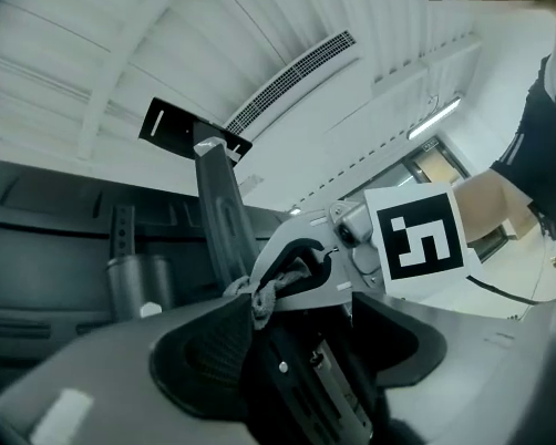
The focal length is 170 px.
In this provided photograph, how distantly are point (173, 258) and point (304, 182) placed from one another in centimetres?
294.6

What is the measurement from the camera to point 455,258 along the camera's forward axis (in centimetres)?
7.2

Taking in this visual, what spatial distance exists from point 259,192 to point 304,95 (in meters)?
1.71

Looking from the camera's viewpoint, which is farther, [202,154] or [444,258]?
[202,154]

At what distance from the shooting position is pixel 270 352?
0.16 meters

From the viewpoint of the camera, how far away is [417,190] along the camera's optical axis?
3.50 inches

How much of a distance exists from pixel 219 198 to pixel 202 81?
53.08 inches

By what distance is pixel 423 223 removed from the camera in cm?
8.6

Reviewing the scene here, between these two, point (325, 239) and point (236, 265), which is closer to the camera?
point (325, 239)

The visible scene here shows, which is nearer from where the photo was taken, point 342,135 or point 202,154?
point 202,154

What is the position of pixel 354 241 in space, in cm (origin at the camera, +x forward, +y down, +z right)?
(11.8, 1.5, 5.8)

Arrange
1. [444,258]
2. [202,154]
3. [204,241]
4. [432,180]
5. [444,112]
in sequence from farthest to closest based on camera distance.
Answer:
[432,180]
[444,112]
[204,241]
[202,154]
[444,258]

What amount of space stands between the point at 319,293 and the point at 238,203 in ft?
0.60

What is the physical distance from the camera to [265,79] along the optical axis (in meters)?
1.13

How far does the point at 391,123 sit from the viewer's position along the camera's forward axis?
2.16m

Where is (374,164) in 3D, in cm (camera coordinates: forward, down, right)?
(298.5, -121.2, 198.6)

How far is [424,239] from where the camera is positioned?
85 millimetres

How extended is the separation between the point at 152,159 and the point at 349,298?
191.2cm

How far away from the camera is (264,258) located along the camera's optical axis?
16.6 cm

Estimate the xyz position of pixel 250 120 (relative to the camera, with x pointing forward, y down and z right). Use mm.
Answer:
(1166, -782, -226)

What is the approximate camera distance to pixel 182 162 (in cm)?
157.6

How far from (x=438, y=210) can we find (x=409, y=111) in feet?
10.96

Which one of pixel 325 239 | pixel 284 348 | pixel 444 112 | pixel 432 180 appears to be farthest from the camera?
pixel 432 180
